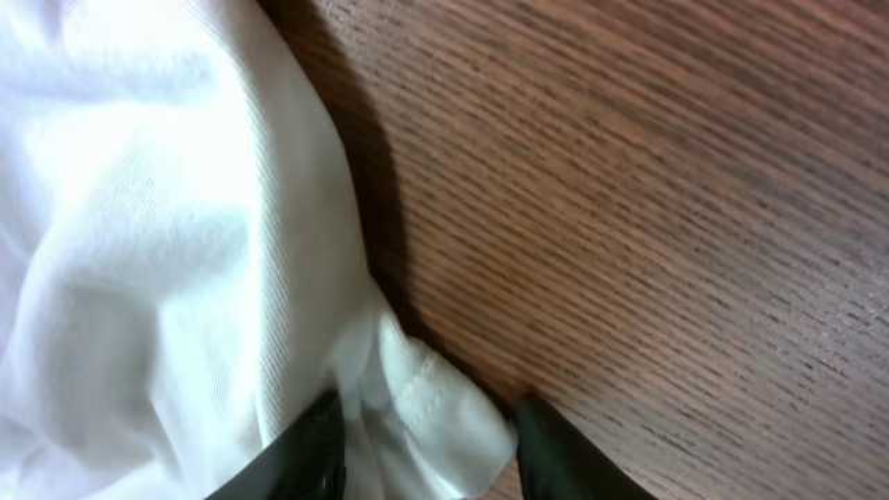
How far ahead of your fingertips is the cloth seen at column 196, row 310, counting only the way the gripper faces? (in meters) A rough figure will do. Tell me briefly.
0.01m.

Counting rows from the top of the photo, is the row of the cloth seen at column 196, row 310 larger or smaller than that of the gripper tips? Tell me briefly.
The row number is smaller for the cloth seen at column 196, row 310.

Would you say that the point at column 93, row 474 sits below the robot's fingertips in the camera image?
Yes.

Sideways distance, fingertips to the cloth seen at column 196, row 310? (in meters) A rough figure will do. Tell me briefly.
Estimate: 0.05m left.

